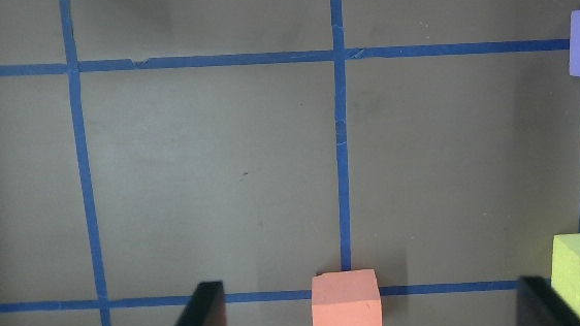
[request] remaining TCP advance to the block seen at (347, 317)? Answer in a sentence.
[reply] The forward distance from the fingertips along the gripper's pointing direction to the block seen at (347, 317) is 248 millimetres.
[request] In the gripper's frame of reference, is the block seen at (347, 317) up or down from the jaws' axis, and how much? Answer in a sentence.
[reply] For the arm to point straight at the block seen at (347, 317), its up/down shift in the end effector's frame is 147 millimetres down.
